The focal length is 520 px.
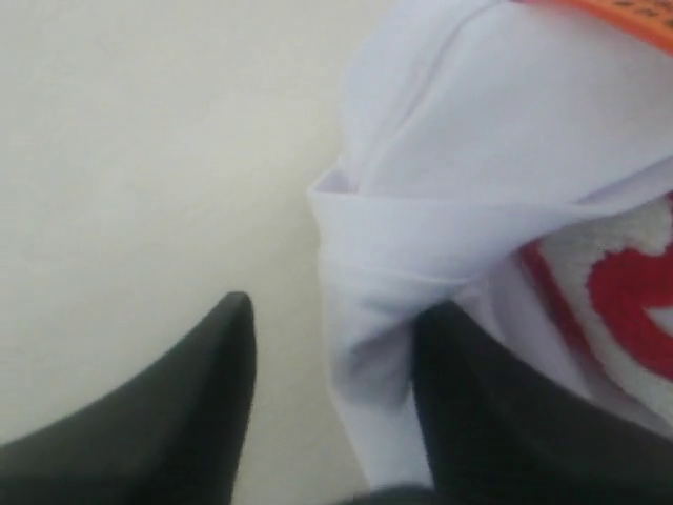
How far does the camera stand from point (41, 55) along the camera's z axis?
0.617 feet

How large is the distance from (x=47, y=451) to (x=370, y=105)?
0.336ft

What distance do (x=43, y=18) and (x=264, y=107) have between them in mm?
88

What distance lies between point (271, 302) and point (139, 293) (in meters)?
0.043

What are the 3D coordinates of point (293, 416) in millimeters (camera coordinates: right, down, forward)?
(-13, 59, 165)

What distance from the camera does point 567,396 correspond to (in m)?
0.081

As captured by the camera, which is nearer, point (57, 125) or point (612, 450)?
point (612, 450)

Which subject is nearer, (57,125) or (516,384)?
(516,384)

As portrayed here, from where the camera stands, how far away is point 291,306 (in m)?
0.173

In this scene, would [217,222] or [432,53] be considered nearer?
[432,53]

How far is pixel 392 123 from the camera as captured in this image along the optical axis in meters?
0.131

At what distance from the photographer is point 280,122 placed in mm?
187

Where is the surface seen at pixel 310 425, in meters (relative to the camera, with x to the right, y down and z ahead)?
(-0.008, 0.062, 0.164)

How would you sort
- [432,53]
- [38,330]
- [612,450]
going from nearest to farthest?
[612,450] → [432,53] → [38,330]

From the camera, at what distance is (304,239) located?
17.8cm

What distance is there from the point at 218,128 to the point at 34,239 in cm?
7.1

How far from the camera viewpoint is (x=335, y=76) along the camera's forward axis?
0.192 meters

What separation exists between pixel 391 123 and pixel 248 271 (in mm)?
74

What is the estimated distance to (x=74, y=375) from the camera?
0.540ft

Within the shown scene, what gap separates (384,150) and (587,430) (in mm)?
78

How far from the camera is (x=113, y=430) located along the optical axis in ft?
0.240

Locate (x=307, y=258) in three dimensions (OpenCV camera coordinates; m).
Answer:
(-0.009, 0.010, 0.177)

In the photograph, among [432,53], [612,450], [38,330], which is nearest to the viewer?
[612,450]
